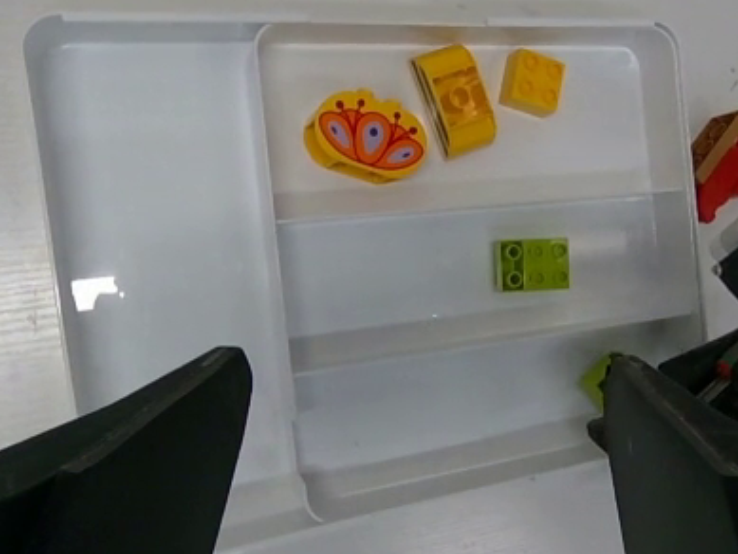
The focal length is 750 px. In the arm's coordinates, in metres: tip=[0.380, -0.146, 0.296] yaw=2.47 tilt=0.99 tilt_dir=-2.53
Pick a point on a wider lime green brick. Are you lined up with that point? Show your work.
Wider lime green brick: pixel (535, 264)
Spot straight below the gripper: (240, 337)
Gap right in the picture: about 0.170 m
Gap up in the picture: about 0.043 m
Picture right, in the arm's axes = (cos(yaw), sin(yaw)) = (cos(2.47), sin(2.47)) = (-0.783, 0.622)
Picture up, in the arm's axes = (-sin(yaw), cos(yaw)) = (-0.622, -0.783)
Move = gap right * picture right + gap up * picture up = 0.170 * (-0.783, 0.622) + 0.043 * (-0.622, -0.783) = (-0.160, 0.072) m
New position = tip + move = (0.380, -0.146) + (-0.160, 0.072) = (0.220, -0.074) m
Length of the move = sqrt((-0.160)^2 + 0.072^2) = 0.175 m
Lined up (within 0.02 m)? 0.175 >= 0.02, so no
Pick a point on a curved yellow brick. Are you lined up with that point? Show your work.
Curved yellow brick: pixel (454, 99)
Spot straight below the gripper: (240, 337)
Gap right in the picture: about 0.115 m
Gap up in the picture: about 0.138 m
Picture right, in the arm's axes = (cos(yaw), sin(yaw)) = (cos(2.47), sin(2.47)) = (-0.783, 0.622)
Picture up, in the arm's axes = (-sin(yaw), cos(yaw)) = (-0.622, -0.783)
Move = gap right * picture right + gap up * picture up = 0.115 * (-0.783, 0.622) + 0.138 * (-0.622, -0.783) = (-0.176, -0.037) m
New position = tip + move = (0.380, -0.146) + (-0.176, -0.037) = (0.204, -0.183) m
Length of the move = sqrt((-0.176)^2 + (-0.037)^2) = 0.180 m
Lined up (within 0.02 m)? 0.180 >= 0.02, so no
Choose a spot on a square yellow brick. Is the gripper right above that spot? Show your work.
Square yellow brick: pixel (532, 78)
Spot straight below the gripper: (240, 337)
Gap right in the picture: about 0.164 m
Gap up in the picture: about 0.155 m
Picture right, in the arm's axes = (cos(yaw), sin(yaw)) = (cos(2.47), sin(2.47)) = (-0.783, 0.622)
Picture up, in the arm's axes = (-sin(yaw), cos(yaw)) = (-0.622, -0.783)
Move = gap right * picture right + gap up * picture up = 0.164 * (-0.783, 0.622) + 0.155 * (-0.622, -0.783) = (-0.225, -0.019) m
New position = tip + move = (0.380, -0.146) + (-0.225, -0.019) = (0.155, -0.165) m
Length of the move = sqrt((-0.225)^2 + (-0.019)^2) = 0.226 m
Lined up (within 0.02 m)? 0.226 >= 0.02, so no
